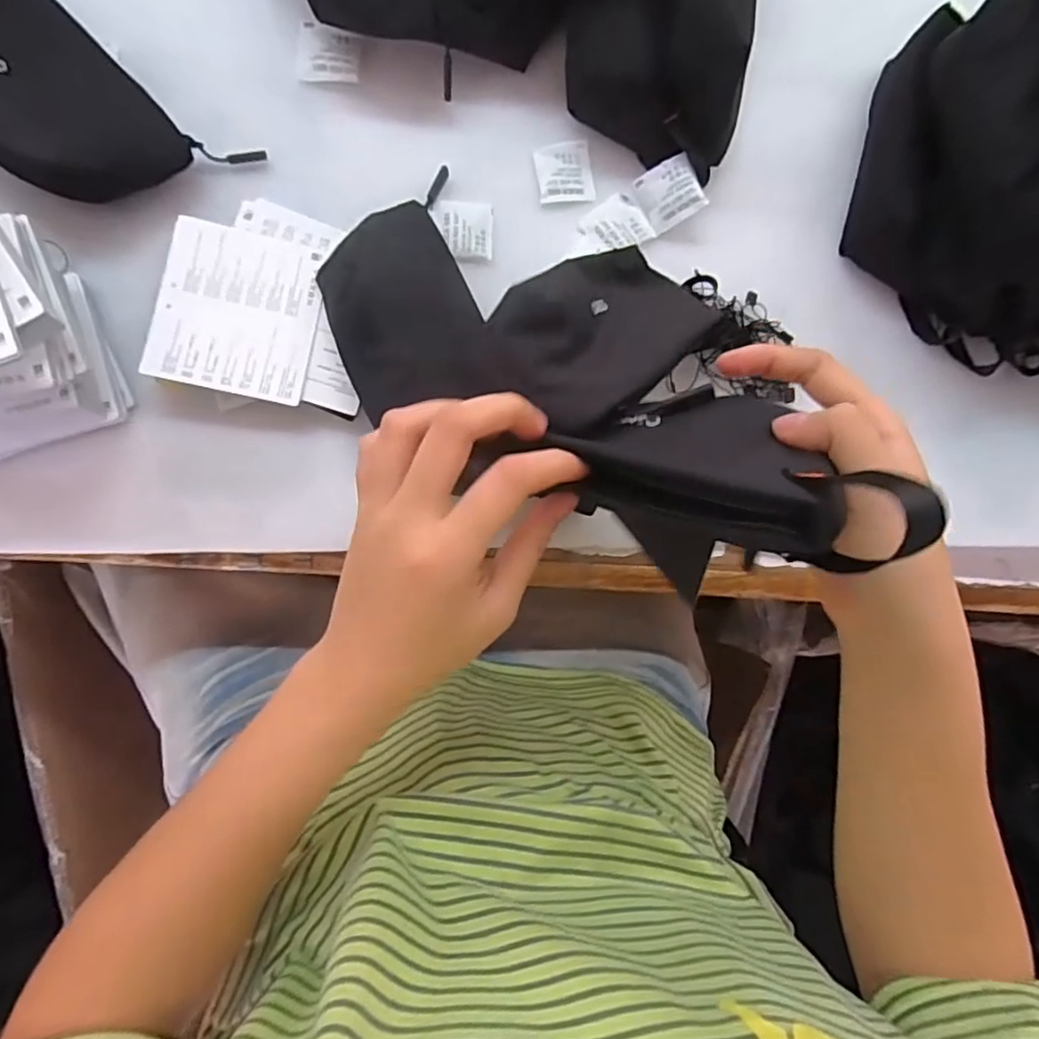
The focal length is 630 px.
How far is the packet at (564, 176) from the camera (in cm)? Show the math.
Edge pixels: (558, 142), (569, 203)
True size ≈ 4.1 cm
Size in pixels = √((569 − 558)² + (203 − 142)²) = 62 px
Depth = focal length × true size ÷ size in pixels = 630 × 4.1 ÷ 62 = 41.7 cm
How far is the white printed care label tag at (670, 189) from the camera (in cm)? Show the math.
Edge pixels: (641, 210), (697, 178)
True size ≈ 4.4 cm
Size in pixels = √((697 − 641)² + (210 − 178)²) = 64 px
Depth = focal length × true size ÷ size in pixels = 630 × 4.4 ÷ 64 = 43.3 cm
